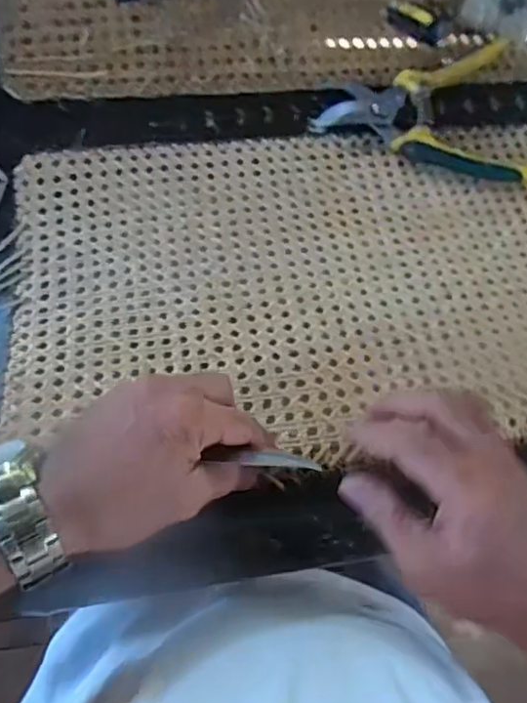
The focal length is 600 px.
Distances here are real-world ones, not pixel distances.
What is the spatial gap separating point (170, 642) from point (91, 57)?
18.19 inches

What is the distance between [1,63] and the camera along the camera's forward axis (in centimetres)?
51.7

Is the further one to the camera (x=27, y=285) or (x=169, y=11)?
(x=169, y=11)

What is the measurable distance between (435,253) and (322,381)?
0.156m

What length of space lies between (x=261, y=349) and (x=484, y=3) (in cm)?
38.1

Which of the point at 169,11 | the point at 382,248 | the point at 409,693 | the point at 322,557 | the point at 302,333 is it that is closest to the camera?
the point at 409,693

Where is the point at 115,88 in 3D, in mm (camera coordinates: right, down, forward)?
(-123, -218, 530)

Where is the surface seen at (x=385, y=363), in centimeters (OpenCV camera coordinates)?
(8.8, 0.9, 42.8)

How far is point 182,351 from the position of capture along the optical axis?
430mm

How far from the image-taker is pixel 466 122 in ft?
1.845

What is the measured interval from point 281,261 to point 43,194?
206 mm

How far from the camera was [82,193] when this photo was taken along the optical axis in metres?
0.513

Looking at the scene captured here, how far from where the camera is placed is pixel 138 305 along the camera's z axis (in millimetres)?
458

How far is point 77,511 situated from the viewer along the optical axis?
0.275 meters

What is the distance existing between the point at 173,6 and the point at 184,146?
4.57 inches

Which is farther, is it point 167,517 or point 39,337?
point 39,337

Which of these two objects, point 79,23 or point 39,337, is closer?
point 39,337

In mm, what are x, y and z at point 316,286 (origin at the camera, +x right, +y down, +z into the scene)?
(41, -49, 465)

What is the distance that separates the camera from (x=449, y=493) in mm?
306

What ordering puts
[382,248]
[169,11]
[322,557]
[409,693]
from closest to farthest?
1. [409,693]
2. [322,557]
3. [382,248]
4. [169,11]

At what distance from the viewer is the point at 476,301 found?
1.512 feet

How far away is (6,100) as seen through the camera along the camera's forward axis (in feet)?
1.706

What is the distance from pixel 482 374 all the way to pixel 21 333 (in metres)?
0.336
